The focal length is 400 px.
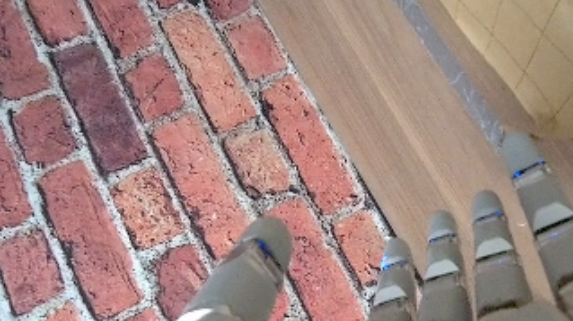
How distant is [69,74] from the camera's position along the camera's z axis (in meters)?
0.593

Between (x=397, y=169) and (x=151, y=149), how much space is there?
30.8cm

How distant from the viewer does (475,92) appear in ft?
0.782

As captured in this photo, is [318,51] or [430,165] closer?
[430,165]

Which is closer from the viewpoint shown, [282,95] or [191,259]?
[191,259]

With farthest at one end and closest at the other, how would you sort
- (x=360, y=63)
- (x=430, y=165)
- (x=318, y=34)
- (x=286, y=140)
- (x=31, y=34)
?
1. (x=31, y=34)
2. (x=286, y=140)
3. (x=318, y=34)
4. (x=360, y=63)
5. (x=430, y=165)

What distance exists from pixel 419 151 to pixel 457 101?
0.080m

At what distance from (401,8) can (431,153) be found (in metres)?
0.102

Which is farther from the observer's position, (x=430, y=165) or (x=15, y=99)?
(x=15, y=99)

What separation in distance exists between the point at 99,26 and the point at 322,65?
1.056 feet

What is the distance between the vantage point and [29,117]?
569mm

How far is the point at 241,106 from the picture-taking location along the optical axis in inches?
22.04

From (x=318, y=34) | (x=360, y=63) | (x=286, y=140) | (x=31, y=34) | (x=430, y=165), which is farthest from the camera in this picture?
(x=31, y=34)

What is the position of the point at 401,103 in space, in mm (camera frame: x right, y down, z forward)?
(97, -44, 332)

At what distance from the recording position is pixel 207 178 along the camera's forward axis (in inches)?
20.57

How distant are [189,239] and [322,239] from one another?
6.10 inches

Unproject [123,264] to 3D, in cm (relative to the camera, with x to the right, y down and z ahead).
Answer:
(-18.0, 11.2, 48.8)

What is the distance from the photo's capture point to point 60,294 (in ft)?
1.579

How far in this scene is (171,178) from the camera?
1.723ft

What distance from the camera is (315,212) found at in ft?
1.635

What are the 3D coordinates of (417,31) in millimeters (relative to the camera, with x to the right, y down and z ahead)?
(90, -80, 275)

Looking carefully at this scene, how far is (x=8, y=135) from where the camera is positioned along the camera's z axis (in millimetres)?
564

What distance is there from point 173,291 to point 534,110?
412 mm
